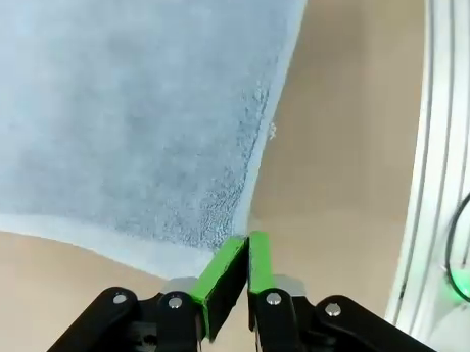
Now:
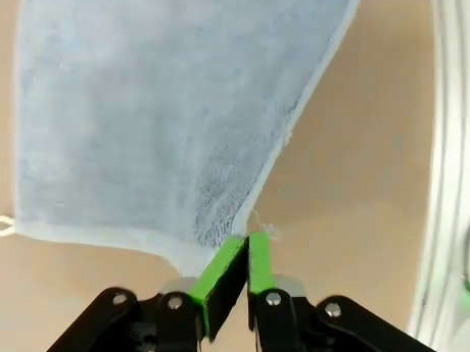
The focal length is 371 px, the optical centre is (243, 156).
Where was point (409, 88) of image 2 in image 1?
[391, 62]
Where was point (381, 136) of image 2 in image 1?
[358, 116]
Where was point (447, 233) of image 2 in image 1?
[429, 222]
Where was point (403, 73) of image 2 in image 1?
[384, 45]
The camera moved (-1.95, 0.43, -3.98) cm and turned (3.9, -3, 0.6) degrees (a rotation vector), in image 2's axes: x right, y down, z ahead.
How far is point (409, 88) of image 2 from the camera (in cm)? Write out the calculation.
In image 1: (391, 62)
Lens distortion: too large to triangulate
Depth by eye ≈ 29.6 cm
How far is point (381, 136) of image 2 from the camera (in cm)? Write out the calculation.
In image 1: (358, 116)
Lens distortion: too large to triangulate
Depth by eye ≈ 30.2 cm
